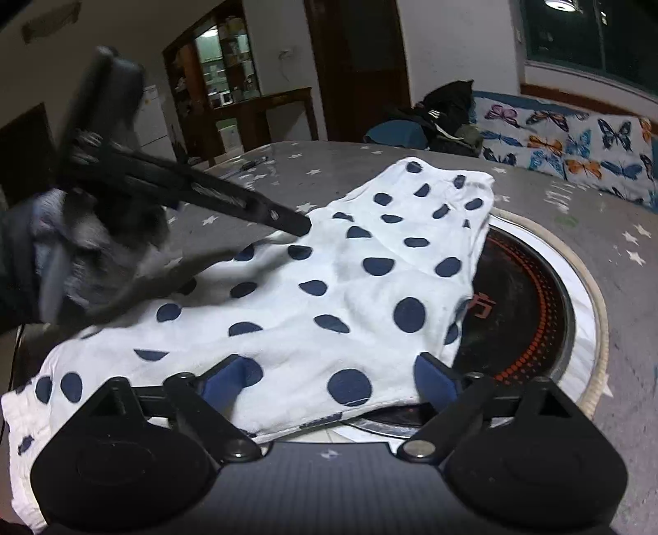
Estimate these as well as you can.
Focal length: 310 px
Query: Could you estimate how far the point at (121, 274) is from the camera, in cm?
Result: approx. 17.3 cm
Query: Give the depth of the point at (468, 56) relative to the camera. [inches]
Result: approx. 52.8 in
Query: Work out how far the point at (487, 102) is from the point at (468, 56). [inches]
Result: approx. 14.6 in
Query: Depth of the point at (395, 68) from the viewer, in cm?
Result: approx. 173.9 cm
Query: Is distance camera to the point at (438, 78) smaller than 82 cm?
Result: no
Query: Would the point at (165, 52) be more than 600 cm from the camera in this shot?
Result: no
